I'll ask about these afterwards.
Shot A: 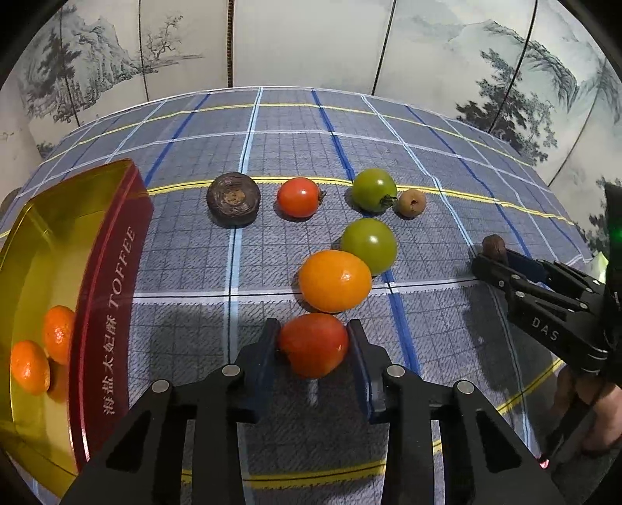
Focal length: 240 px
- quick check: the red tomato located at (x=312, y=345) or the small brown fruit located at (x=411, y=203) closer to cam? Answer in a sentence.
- Checking the red tomato located at (x=312, y=345) against the small brown fruit located at (x=411, y=203), the one with less depth is the red tomato.
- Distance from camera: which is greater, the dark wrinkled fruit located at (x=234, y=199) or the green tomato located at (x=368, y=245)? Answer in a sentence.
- In terms of distance to the camera, between the dark wrinkled fruit located at (x=234, y=199) and the green tomato located at (x=368, y=245) the larger belongs to the dark wrinkled fruit.
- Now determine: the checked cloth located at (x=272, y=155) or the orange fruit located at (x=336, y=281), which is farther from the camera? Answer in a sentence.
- Between the checked cloth located at (x=272, y=155) and the orange fruit located at (x=336, y=281), the object deeper in the scene is the checked cloth.
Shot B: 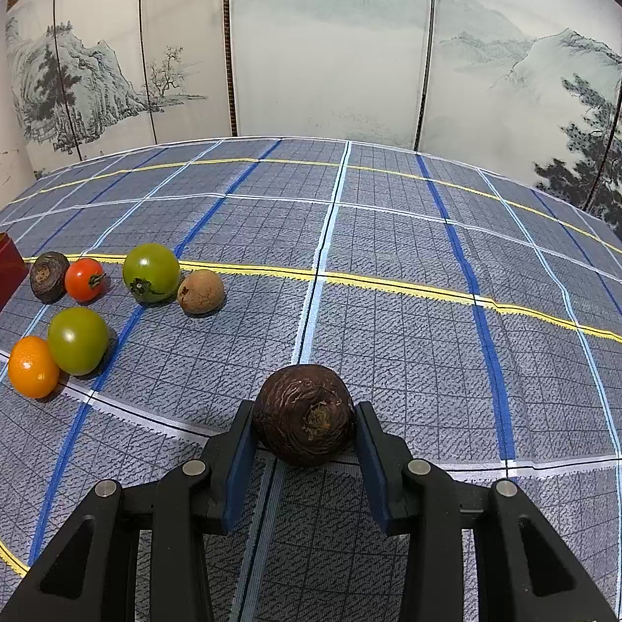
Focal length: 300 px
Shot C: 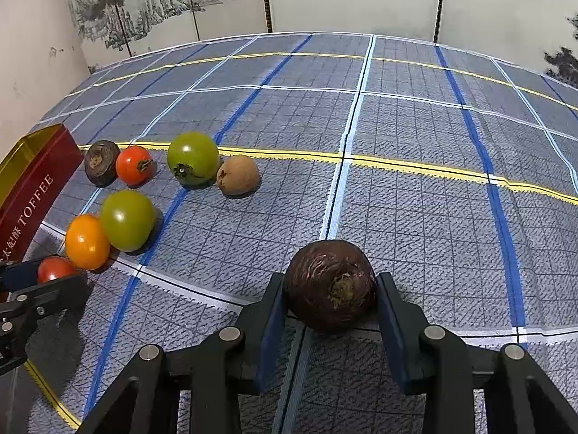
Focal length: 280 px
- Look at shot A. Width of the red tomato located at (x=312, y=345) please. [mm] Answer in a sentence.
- The width across the red tomato located at (x=312, y=345) works out to 31 mm.
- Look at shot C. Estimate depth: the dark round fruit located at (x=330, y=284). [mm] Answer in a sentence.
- The scene depth at the dark round fruit located at (x=330, y=284) is 102 mm.
